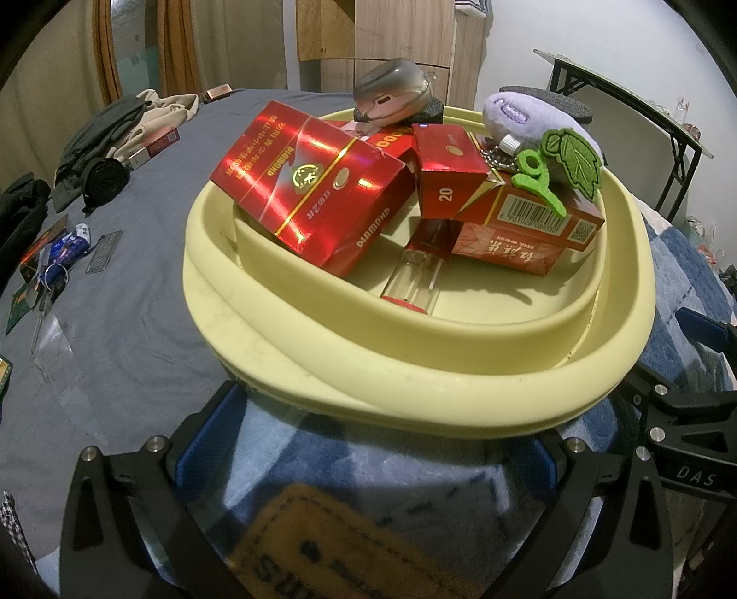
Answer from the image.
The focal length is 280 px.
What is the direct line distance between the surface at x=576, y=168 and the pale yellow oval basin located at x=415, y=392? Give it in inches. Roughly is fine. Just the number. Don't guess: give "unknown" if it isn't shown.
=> 4
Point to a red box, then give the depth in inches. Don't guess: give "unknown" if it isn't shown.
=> x=157, y=145, 11 inches
